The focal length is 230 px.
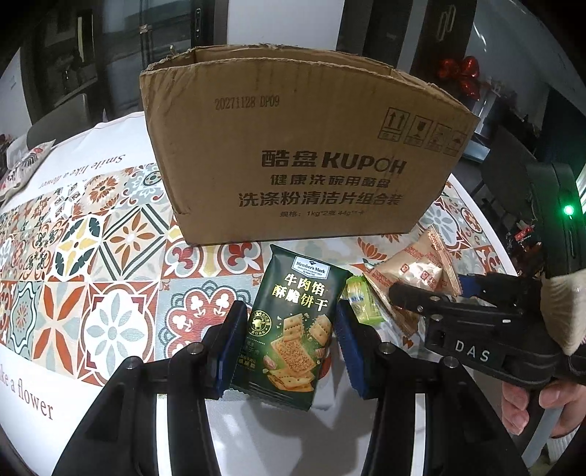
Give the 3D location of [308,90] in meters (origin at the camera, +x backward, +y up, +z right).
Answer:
(-0.093, 0.079, 0.009)

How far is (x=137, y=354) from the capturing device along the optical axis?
0.428 feet

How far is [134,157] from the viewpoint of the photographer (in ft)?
0.905

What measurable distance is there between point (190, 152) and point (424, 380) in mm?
155

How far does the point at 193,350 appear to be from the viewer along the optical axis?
7.2 cm

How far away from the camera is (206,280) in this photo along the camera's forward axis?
6.89 inches

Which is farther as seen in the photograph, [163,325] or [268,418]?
[163,325]

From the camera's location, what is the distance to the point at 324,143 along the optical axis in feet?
0.401

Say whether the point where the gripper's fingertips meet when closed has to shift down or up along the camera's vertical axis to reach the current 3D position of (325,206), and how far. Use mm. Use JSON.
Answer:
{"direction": "up", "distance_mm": 68}

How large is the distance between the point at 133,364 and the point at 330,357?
13.0cm

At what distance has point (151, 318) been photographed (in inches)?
5.87

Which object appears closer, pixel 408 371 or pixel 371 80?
pixel 408 371

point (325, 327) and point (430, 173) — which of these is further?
point (430, 173)

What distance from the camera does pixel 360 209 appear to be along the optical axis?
179 mm

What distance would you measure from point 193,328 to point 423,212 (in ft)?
0.761

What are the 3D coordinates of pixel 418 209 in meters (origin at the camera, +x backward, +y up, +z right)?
(-0.191, 0.038, 0.124)

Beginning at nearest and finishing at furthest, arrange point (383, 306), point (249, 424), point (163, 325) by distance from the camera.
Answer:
1. point (249, 424)
2. point (163, 325)
3. point (383, 306)

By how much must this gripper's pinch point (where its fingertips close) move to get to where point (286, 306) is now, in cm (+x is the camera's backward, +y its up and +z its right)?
(1.5, 0.5, -0.2)

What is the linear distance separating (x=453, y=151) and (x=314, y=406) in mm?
216

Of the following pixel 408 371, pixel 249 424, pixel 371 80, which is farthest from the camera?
pixel 249 424

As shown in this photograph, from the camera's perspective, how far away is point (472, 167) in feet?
6.895

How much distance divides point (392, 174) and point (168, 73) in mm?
158

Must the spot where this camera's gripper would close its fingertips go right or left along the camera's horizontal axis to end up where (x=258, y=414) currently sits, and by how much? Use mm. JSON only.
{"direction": "left", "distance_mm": 21}

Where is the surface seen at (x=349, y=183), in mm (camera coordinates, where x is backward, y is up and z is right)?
(-153, 47, 42)

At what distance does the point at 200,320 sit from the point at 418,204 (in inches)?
8.37

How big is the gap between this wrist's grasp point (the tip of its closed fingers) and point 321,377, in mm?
61

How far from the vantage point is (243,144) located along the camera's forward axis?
0.377 ft
